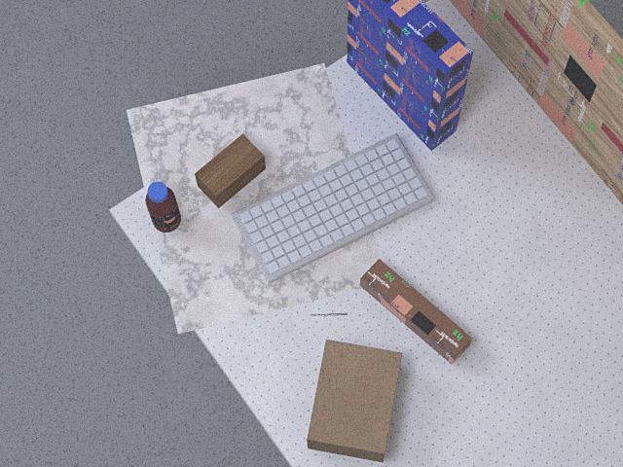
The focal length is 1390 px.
The keyboard located at (x=332, y=207) has a depth from the camera of 2.21 metres.
The real-world distance between the box located at (x=416, y=311) and the keyboard located at (x=332, y=207) is approximately 0.22 metres.
The estimated depth of pixel (x=431, y=301) from the camera is 2.17 metres.
The segment joining the block located at (x=230, y=170) and the bottle located at (x=163, y=207) has a length of 0.13 metres.
From the lens, the bottle located at (x=163, y=207) is about 2.13 metres away.
In this image, the depth of the block located at (x=230, y=170) is roughly 2.19 metres.
